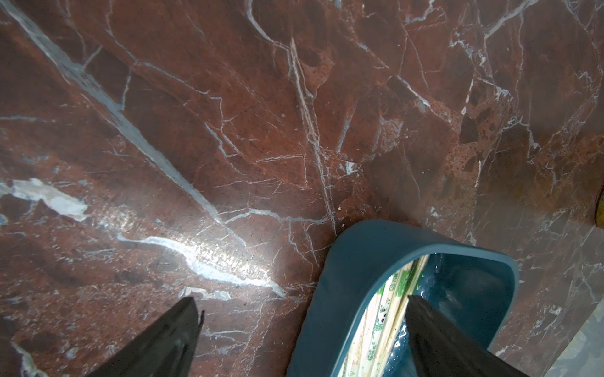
> What's the depth to point (129, 211)? Reply in plain English.
The range from the camera to point (129, 211) is 12.7 centimetres.
> I want to know how far point (148, 115) is from point (517, 73). Reply in plain English.
In the real scene, point (148, 115) and point (517, 73) are separated by 30.5 centimetres, point to point.
> Who's closer to the camera, point (148, 115) or point (338, 30)? Reply in plain English.
In the comparison between point (148, 115) and point (338, 30), the closer to the camera is point (148, 115).
> Give me the direct distance from point (129, 211) to point (163, 101). Reply in plain English.
From point (129, 211) to point (163, 101) it is 6.5 centimetres.
> Work out which of point (236, 161) and point (542, 306) is closer to the camera. Reply in plain English.
Out of point (236, 161) and point (542, 306), closest to the camera is point (236, 161).
> Distance from camera: which is greater, point (517, 73) or point (163, 101)? Reply in plain English.
Comparing point (517, 73) with point (163, 101), the object at greater depth is point (517, 73).
